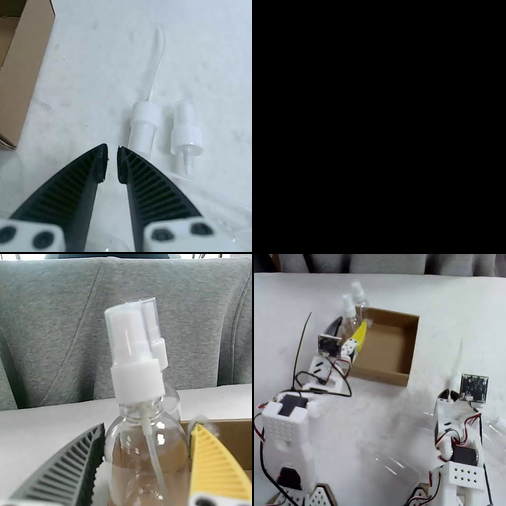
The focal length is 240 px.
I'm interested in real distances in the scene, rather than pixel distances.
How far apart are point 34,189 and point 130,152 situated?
0.287 feet

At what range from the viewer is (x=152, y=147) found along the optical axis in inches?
7.54

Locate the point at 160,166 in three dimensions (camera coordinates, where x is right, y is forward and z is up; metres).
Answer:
(0.027, 0.184, -0.031)

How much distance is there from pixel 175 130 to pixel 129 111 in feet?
0.15

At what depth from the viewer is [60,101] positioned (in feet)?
0.70

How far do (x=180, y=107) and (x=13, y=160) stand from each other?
5.59 inches

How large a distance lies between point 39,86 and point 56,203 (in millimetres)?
154

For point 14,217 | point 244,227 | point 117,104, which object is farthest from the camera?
point 117,104

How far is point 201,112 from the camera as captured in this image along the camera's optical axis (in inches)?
8.22

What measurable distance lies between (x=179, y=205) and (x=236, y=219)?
0.331ft

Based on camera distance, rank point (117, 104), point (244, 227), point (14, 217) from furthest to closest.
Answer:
1. point (117, 104)
2. point (244, 227)
3. point (14, 217)

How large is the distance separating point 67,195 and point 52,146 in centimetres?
10.2

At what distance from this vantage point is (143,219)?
0.09m

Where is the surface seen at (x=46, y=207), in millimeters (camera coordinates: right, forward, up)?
(-30, 88, -30)

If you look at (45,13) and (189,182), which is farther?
(45,13)

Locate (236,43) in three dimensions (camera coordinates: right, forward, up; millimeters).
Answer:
(117, 253, 87)

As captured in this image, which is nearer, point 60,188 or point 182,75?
point 60,188

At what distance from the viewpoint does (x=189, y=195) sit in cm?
17.4

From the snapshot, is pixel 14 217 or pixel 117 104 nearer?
pixel 14 217

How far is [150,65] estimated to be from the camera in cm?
23.5

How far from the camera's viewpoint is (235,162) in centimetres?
18.7

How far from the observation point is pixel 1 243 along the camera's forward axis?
68 mm

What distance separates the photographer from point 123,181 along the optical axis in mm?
124
